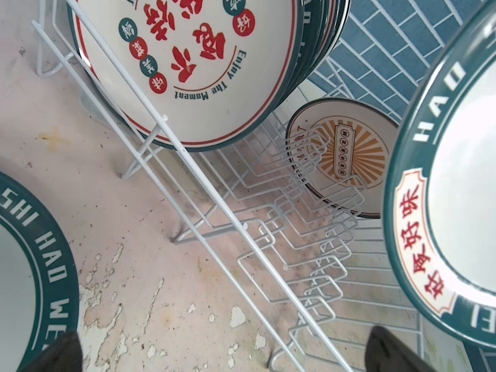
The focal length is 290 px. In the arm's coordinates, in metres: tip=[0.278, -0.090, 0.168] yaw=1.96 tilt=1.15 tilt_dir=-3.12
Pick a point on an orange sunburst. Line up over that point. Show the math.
Orange sunburst: pixel (343, 155)
Spot straight below the gripper: (74, 356)
Gap right in the picture ≈ 0.264 m
Gap up in the picture ≈ 0.216 m
Picture right, in the arm's axes = (cos(yaw), sin(yaw)) = (cos(1.96), sin(1.96)) = (-0.379, 0.925)
Picture up, in the arm's axes = (-sin(yaw), cos(yaw)) = (-0.925, -0.379)
Move = gap right × picture right + gap up × picture up = 0.264 × (-0.379, 0.925) + 0.216 × (-0.925, -0.379) = (-0.300, 0.162) m
New position = tip + move = (0.278, -0.090) + (-0.300, 0.162) = (-0.022, 0.072) m
Length of the move = √((-0.300)² + 0.162²) = 0.341 m
Lined up before moving (within 0.02 m)? 0.341 ≥ 0.02, so no
